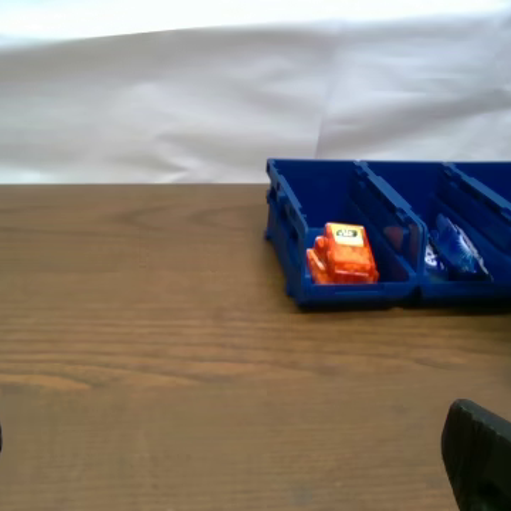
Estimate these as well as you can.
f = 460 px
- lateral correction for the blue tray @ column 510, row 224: 239 millimetres to the right
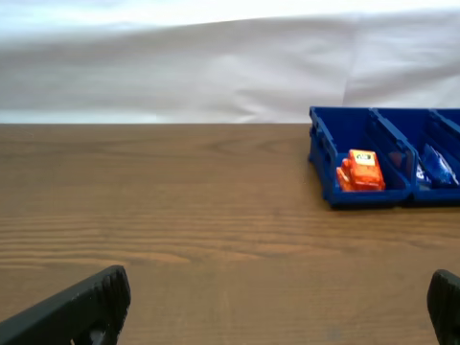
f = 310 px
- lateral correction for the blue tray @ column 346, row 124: 91 millimetres to the right
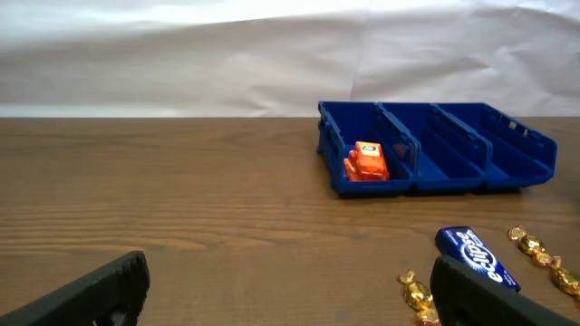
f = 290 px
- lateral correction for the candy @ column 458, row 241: 170 millimetres to the right
